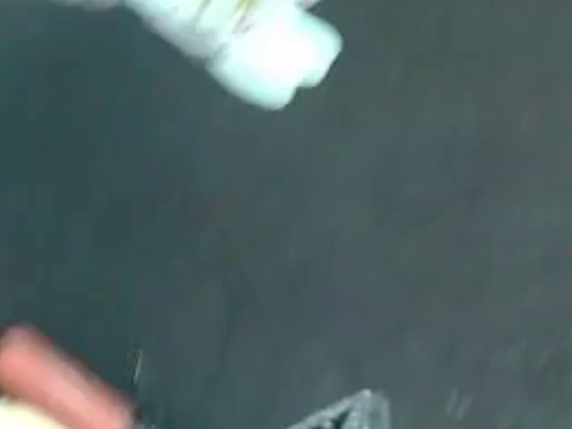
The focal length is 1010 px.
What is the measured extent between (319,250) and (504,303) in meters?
0.059

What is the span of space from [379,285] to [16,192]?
4.44 inches

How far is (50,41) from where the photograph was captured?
329 millimetres

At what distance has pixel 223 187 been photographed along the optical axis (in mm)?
316

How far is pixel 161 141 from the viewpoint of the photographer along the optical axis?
12.60 inches

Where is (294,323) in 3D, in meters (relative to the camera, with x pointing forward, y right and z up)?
(0.306, 0.003, -0.033)

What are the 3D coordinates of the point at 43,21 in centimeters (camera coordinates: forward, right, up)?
(33.0, -7.4, 5.9)

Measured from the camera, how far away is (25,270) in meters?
0.314

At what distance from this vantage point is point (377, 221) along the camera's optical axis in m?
0.310

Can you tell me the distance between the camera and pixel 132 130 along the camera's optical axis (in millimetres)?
321

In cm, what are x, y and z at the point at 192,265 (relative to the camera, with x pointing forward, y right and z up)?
(31.1, -2.8, -1.6)

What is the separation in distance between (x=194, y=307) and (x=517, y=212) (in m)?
0.103

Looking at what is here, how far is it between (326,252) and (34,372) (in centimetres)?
9.1

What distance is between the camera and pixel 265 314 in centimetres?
30.7

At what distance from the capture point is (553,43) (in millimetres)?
318

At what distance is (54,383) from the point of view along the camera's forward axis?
30.3 centimetres

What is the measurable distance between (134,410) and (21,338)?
3.9cm

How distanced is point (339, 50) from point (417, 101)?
2.9 cm
